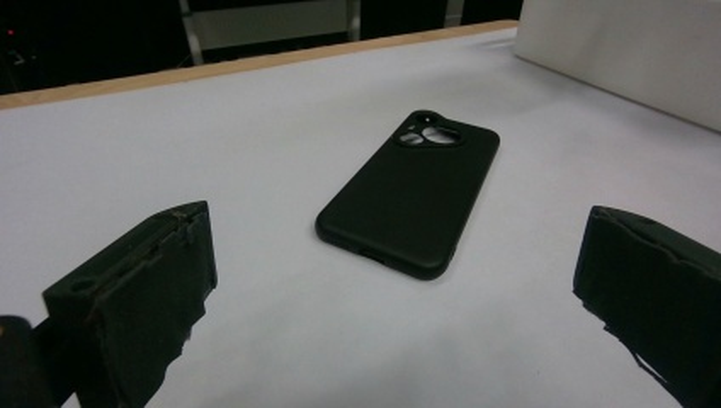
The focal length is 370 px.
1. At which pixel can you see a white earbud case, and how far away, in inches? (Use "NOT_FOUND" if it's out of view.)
NOT_FOUND
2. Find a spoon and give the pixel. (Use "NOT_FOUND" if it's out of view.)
NOT_FOUND
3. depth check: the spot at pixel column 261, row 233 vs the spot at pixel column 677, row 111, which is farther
The spot at pixel column 677, row 111 is the farther one.
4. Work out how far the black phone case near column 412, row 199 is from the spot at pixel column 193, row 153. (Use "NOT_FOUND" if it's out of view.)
About 7 inches, straight-line.
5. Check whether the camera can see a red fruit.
No
